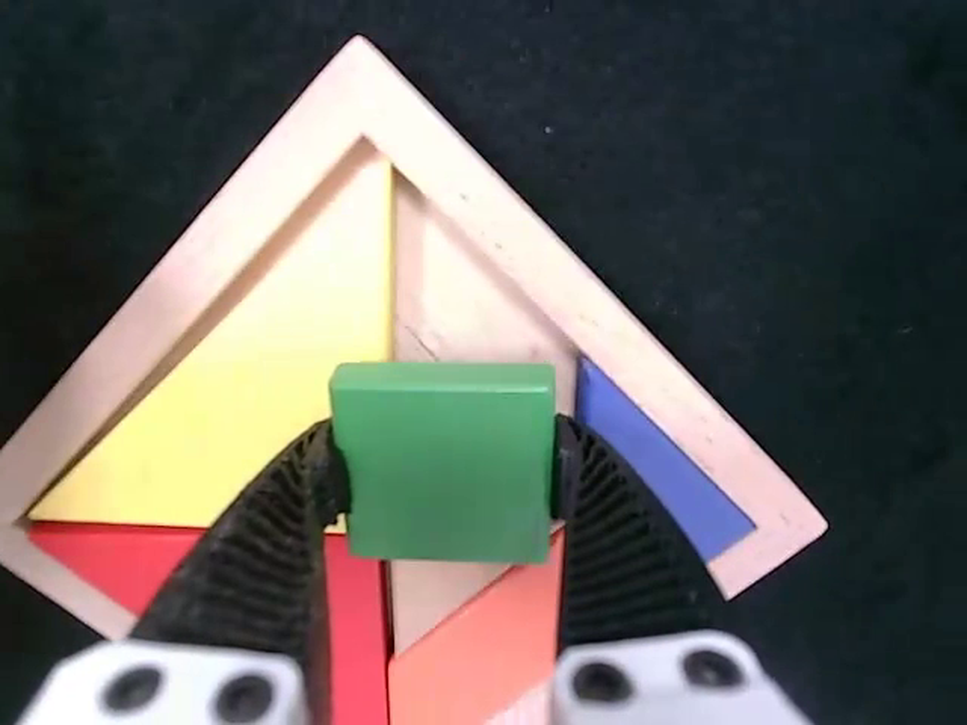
**Question:** Judging by the image, how wide do you think the green square is?
a. 5.2 centimetres b. 3.5 centimetres c. 7.7 centimetres
**Answer:** b. 3.5 centimetres

